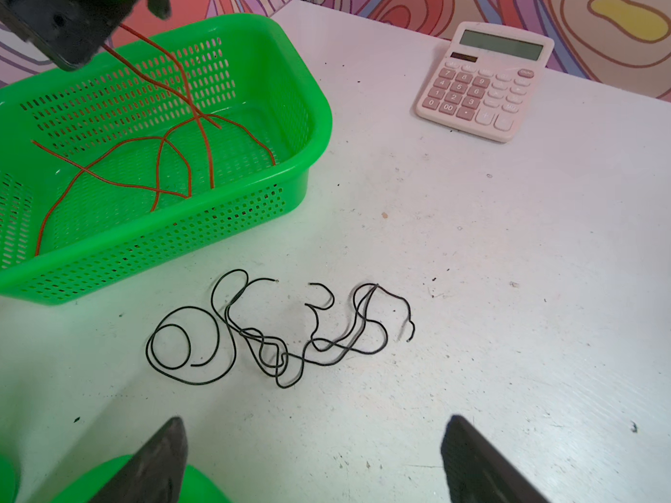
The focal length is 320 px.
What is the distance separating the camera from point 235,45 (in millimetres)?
396

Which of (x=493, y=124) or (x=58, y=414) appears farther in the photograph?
(x=493, y=124)

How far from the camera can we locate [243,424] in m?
0.260

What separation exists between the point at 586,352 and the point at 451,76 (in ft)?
1.072

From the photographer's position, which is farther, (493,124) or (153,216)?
(493,124)

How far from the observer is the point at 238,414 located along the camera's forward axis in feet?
0.865

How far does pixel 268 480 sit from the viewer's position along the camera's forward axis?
24.1 cm

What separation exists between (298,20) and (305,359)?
0.545m

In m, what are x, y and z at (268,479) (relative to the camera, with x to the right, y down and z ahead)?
(-0.052, 0.161, 0.241)

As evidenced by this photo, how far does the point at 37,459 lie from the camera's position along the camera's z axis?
0.825 ft

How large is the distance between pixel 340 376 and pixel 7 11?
0.940 ft

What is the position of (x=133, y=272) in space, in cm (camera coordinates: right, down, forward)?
(-20.8, 2.0, 31.9)

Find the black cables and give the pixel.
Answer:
(272, 353)

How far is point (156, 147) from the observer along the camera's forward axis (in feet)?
1.361

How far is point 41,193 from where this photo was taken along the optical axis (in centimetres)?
38.1

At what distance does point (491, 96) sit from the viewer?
1.336 feet

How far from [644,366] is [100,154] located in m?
0.611
